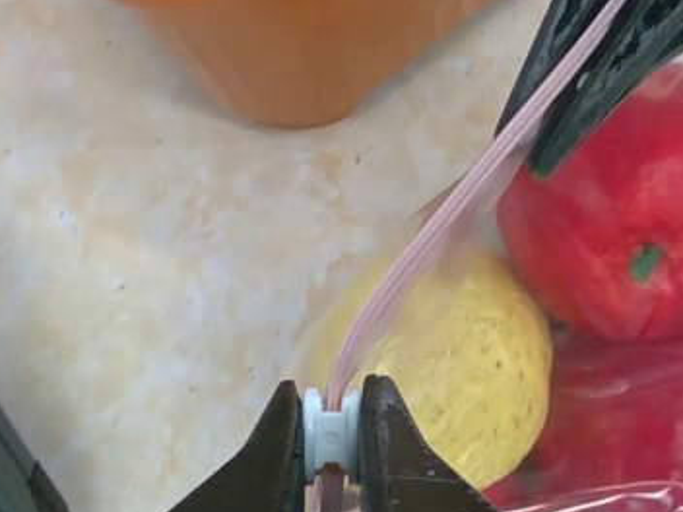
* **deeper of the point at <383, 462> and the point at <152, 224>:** point at <152, 224>
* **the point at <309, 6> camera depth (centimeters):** 31.6
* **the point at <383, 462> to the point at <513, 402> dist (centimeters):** 12.2
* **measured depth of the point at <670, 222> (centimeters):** 21.6
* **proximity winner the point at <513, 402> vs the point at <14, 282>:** point at <513, 402>
